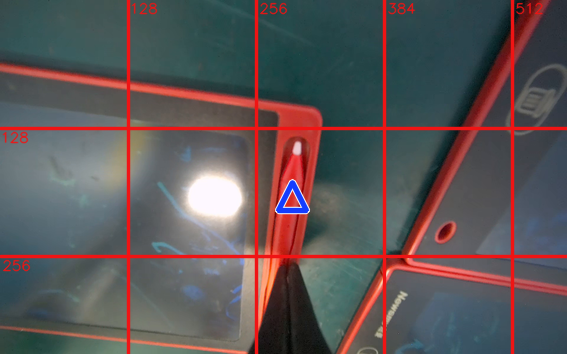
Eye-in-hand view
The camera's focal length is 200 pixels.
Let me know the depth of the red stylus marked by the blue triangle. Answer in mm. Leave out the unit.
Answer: 78
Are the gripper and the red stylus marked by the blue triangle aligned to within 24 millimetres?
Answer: No.
